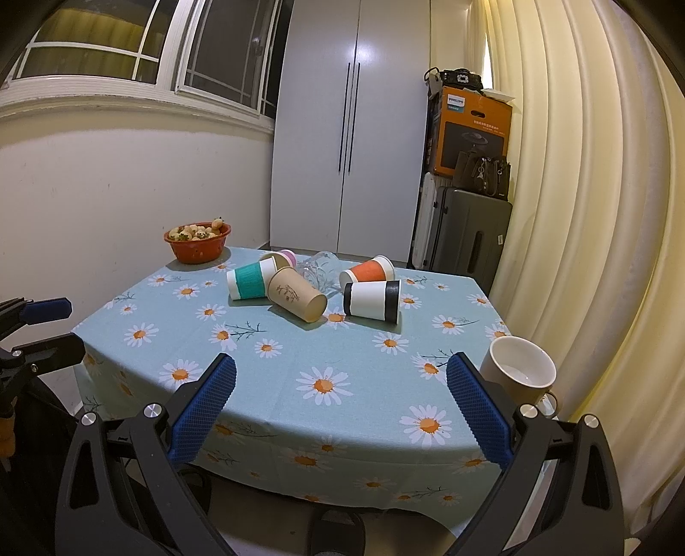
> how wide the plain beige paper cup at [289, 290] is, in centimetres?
roughly 5.5 centimetres
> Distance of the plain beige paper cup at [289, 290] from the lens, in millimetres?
The camera is 411 millimetres from the plain beige paper cup at [289, 290].
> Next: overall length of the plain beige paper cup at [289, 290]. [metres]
I'd guess 0.102 metres.
